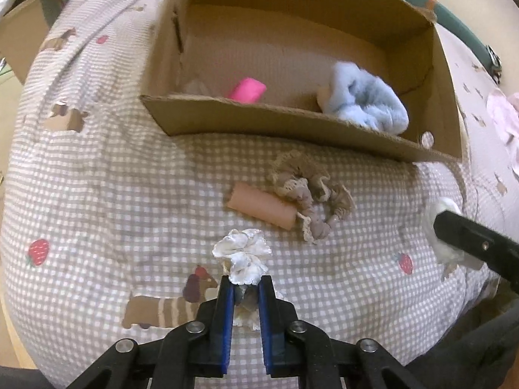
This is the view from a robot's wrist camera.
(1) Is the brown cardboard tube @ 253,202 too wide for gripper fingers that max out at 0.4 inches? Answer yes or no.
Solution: yes
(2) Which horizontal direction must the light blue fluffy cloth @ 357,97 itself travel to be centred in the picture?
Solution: left
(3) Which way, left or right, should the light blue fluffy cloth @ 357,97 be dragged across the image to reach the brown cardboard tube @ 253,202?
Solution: left
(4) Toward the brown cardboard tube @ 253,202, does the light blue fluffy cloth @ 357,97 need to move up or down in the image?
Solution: down
